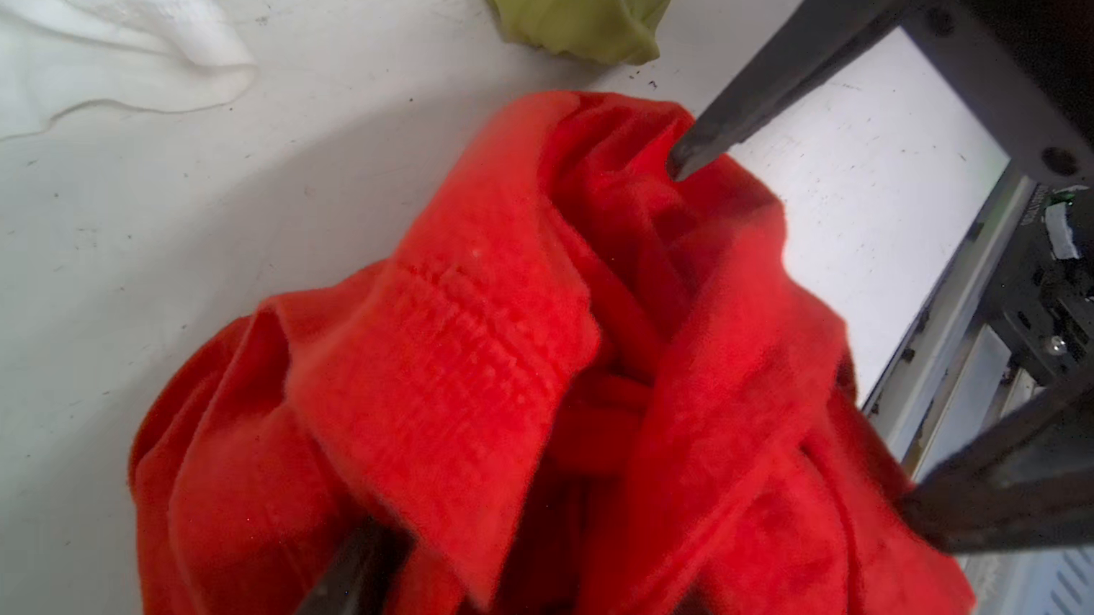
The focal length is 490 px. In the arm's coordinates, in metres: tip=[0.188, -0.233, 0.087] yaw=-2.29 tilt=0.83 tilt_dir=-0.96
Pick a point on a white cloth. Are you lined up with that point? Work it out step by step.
White cloth: at (14, 2)
Going straight down, the gripper lands at: (438, 499)
Gap right in the picture ≈ -0.144 m
Gap up in the picture ≈ 0.141 m
Picture right, in the arm's axes = (cos(yaw), sin(yaw)) = (cos(-2.29), sin(-2.29)) = (-0.659, -0.752)
Picture up, in the arm's axes = (-sin(yaw), cos(yaw)) = (0.752, -0.659)
Move = gap right × picture right + gap up × picture up = -0.144 × (-0.659, -0.752) + 0.141 × (0.752, -0.659) = (0.201, 0.015) m
New position = tip + move = (0.188, -0.233) + (0.201, 0.015) = (0.389, -0.218) m
Distance to move = √(0.201² + 0.015²) = 0.202 m
Lined up (within 0.02 m)? 0.202 ≥ 0.02, so no
